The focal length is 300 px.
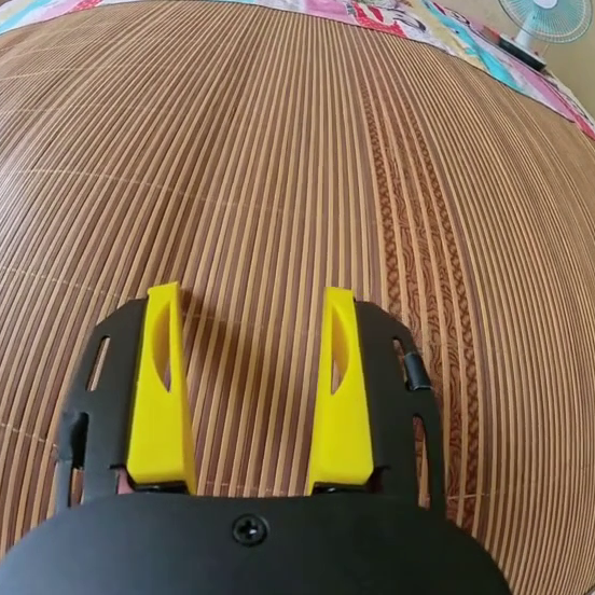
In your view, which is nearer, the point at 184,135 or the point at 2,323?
the point at 2,323

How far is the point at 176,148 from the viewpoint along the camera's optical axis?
0.21m

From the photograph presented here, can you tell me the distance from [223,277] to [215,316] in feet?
0.08

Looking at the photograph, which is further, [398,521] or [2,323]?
[2,323]

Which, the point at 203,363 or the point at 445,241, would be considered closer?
the point at 203,363

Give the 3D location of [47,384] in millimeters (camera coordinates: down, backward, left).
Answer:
(48, -125, 134)

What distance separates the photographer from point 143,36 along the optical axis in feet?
0.99

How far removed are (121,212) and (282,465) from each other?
0.19m

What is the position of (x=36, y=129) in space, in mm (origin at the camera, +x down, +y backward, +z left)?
(-168, -197, 247)

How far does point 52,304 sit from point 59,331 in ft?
0.06

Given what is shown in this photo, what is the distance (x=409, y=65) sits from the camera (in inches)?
15.21

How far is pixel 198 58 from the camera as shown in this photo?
0.29m

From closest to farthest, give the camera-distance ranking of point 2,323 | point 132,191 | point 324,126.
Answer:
1. point 2,323
2. point 132,191
3. point 324,126

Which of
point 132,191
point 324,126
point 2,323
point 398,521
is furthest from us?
point 324,126

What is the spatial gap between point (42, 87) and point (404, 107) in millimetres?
436

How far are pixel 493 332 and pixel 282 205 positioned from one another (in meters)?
0.18

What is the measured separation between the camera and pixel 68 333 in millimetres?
139

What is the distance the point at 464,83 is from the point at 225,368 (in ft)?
1.86

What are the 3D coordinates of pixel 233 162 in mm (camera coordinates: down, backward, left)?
(-106, -221, 48)

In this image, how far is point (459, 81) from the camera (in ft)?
1.31

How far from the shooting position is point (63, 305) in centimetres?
14.5

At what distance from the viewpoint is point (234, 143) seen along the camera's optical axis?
0.23m

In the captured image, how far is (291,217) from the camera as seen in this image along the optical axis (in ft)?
0.68
